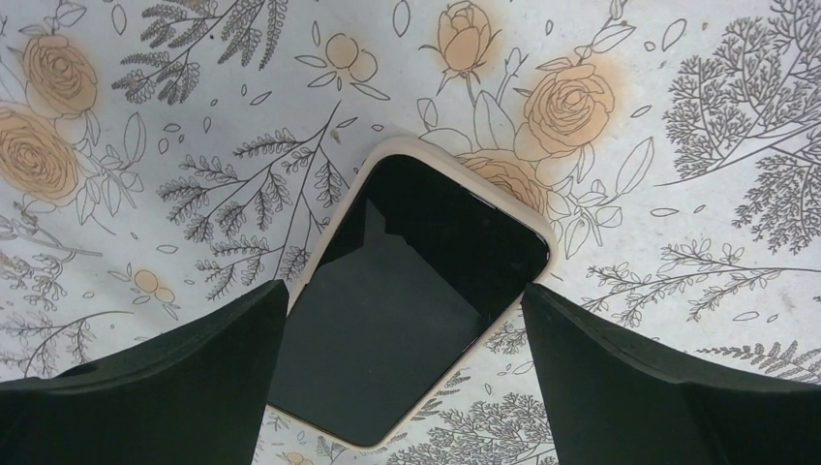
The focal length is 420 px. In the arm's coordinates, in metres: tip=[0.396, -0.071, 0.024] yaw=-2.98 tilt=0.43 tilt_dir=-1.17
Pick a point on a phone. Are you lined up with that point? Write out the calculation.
Phone: at (435, 247)
Where the gripper would land: (408, 279)
Gap right in the image ≈ 0.009 m
Gap up in the image ≈ 0.014 m
Image right, in the arm's axes = (cos(yaw), sin(yaw)) = (cos(-2.98), sin(-2.98)) = (-0.987, -0.161)
Image up, in the arm's axes = (-sin(yaw), cos(yaw)) = (0.161, -0.987)
Move = gap right * image right + gap up * image up = 0.009 * (-0.987, -0.161) + 0.014 * (0.161, -0.987) = (-0.007, -0.015) m
New position = tip + move = (0.396, -0.071) + (-0.007, -0.015) = (0.389, -0.086) m
Distance to move = sqrt((-0.007)^2 + (-0.015)^2) = 0.017 m
Lined up (within 0.02 m)? 0.017 < 0.02, so yes
